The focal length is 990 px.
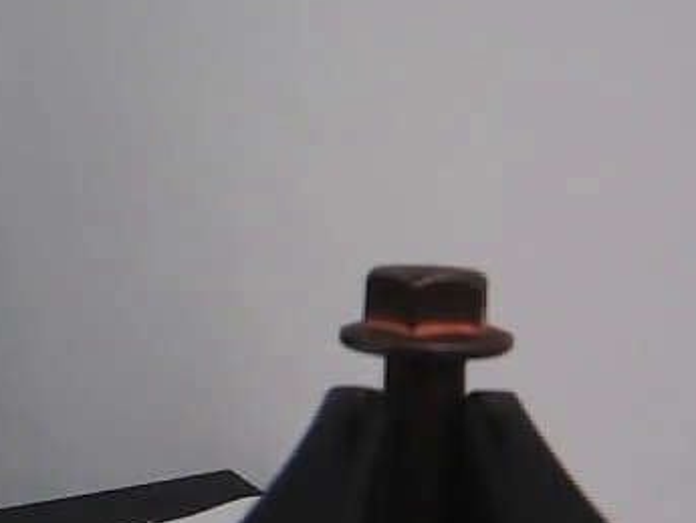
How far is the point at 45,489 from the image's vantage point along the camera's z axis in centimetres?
111.4

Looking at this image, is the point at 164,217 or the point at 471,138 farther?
the point at 164,217

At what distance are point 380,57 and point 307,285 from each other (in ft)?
0.728

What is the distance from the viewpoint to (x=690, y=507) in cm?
72.8

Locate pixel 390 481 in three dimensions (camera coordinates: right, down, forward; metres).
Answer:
(0.005, 0.024, 0.112)

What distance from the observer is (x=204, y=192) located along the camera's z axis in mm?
1009

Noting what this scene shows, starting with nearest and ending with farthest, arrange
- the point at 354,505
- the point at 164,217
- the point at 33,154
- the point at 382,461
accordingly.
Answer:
1. the point at 354,505
2. the point at 382,461
3. the point at 164,217
4. the point at 33,154

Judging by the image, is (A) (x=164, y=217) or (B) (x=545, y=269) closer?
(B) (x=545, y=269)

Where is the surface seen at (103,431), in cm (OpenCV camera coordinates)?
(-25.3, 17.6, 107.4)

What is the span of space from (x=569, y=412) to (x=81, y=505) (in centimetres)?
38.7

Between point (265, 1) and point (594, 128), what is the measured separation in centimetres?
37.0

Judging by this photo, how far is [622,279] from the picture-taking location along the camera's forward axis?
75.3 centimetres

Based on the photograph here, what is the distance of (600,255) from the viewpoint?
76.4 cm

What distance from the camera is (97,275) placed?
1.092m

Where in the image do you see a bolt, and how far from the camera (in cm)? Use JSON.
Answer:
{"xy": [426, 314], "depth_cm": 11.1}

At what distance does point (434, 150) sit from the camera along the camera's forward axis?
2.790 feet

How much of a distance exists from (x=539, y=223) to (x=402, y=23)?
0.223 metres

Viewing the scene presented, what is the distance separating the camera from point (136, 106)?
3.497 feet
